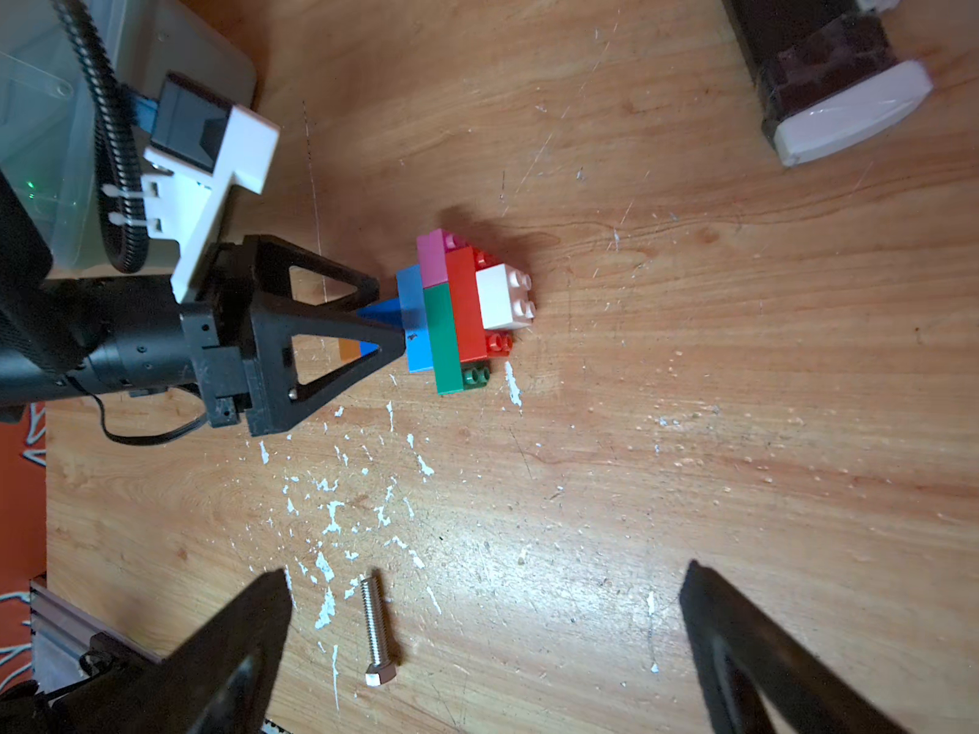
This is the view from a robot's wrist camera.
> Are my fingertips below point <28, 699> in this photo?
No.
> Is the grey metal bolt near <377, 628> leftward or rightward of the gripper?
For the grey metal bolt near <377, 628>, it's left.
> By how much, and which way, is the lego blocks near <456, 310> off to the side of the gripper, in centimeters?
My estimate is 1.9 cm to the left.
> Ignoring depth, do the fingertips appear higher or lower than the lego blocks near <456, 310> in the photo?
In the photo, the fingertips appear lower than the lego blocks near <456, 310>.
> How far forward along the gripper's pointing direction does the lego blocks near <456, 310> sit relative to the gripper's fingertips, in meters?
0.168 m or so.
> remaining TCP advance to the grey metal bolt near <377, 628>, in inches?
4.9 in more.
